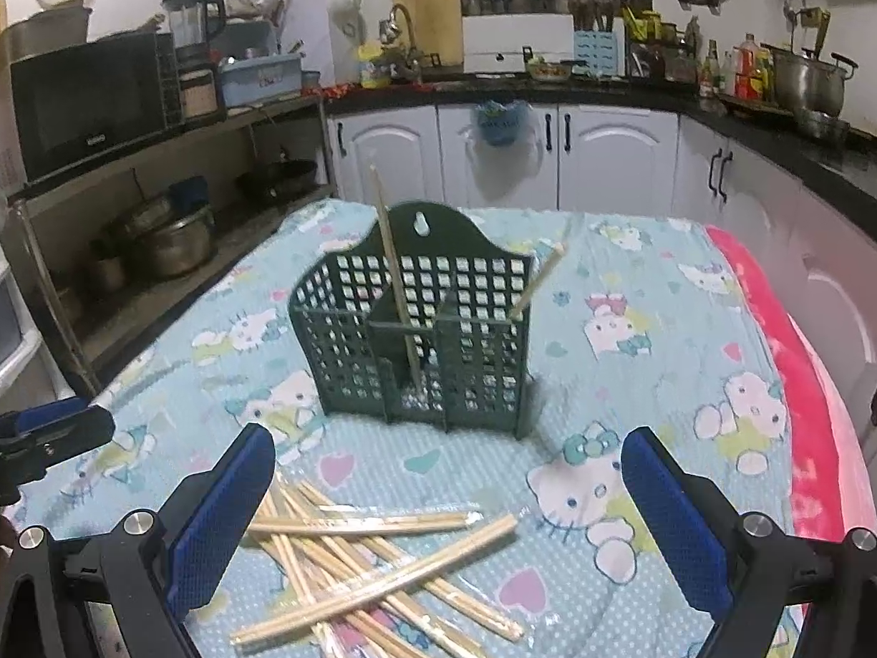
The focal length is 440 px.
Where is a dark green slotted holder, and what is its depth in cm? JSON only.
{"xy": [461, 284], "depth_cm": 35.4}
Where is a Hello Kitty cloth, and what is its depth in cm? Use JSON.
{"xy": [648, 329], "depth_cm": 43.2}
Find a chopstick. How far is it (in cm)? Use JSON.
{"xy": [370, 591], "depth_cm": 21.4}
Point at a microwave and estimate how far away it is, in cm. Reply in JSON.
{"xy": [127, 90], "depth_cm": 68.5}
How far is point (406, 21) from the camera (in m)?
1.546
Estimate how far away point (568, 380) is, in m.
0.380
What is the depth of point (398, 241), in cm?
34.7
